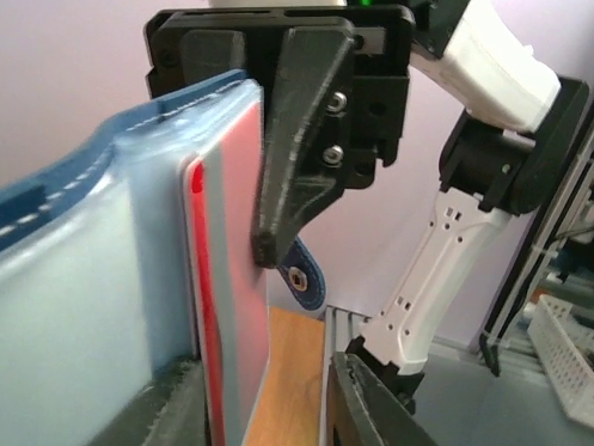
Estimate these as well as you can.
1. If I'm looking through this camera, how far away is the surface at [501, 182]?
The depth is 17.1 inches.
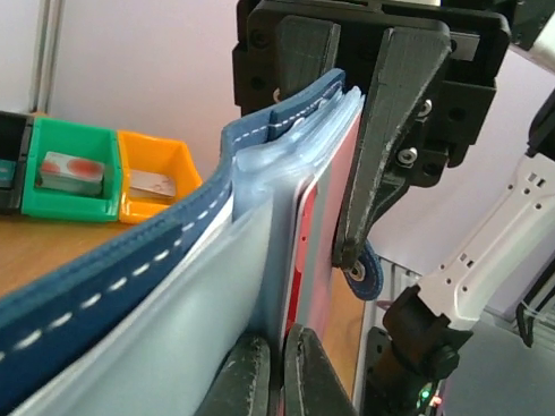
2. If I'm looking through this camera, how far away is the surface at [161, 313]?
The depth is 2.5 inches.
